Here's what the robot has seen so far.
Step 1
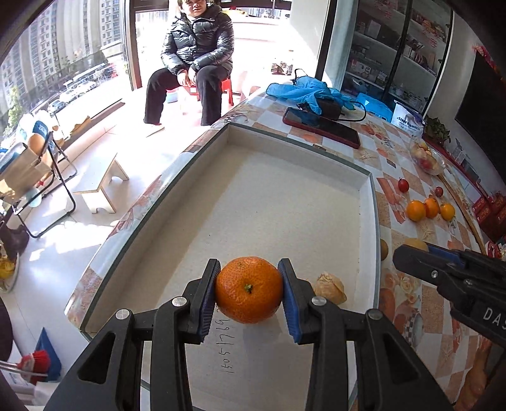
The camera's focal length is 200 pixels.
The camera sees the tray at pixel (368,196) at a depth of 21 cm.
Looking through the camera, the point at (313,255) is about 18 cm away.
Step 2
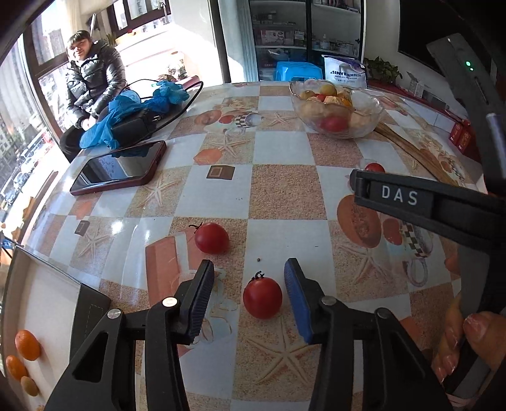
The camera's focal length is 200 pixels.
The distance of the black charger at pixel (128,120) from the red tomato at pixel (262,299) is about 29 cm.
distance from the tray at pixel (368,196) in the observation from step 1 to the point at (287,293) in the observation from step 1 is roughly 19 cm
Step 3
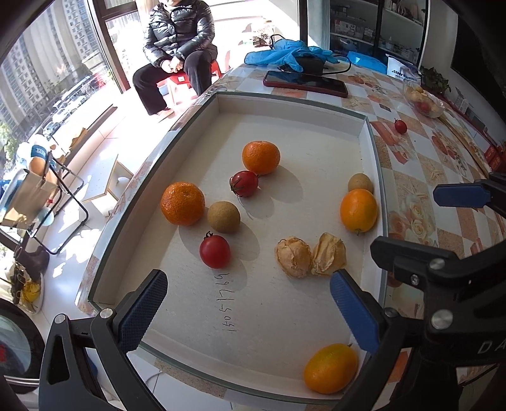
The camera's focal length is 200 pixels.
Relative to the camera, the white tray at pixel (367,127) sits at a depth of 18 cm.
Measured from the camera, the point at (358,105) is 26 cm away.
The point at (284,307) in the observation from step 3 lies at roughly 13 cm from the camera.
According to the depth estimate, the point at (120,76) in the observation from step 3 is 118 cm from the camera.
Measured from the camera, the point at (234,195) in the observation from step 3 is 18 cm away.
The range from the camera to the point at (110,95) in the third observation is 129 cm.
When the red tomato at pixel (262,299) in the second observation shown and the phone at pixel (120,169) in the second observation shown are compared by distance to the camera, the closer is the red tomato.
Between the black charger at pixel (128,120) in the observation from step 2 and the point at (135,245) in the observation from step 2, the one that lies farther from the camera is the black charger at pixel (128,120) in the observation from step 2.
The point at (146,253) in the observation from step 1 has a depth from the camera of 16 cm.
